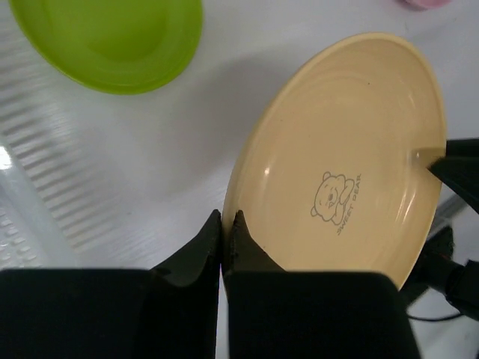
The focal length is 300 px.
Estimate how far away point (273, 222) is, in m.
0.168
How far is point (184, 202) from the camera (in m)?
0.321
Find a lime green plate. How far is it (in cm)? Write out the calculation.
Pixel: (112, 37)
Endpoints: (34, 47), (197, 47)
Apparent size = 197 − 34 = 163 px
Actual size ≈ 13.3 cm
Depth = focal length × actual size / apparent size = 300 × 13.3 / 163 = 24.5 cm
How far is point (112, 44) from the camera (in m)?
0.256
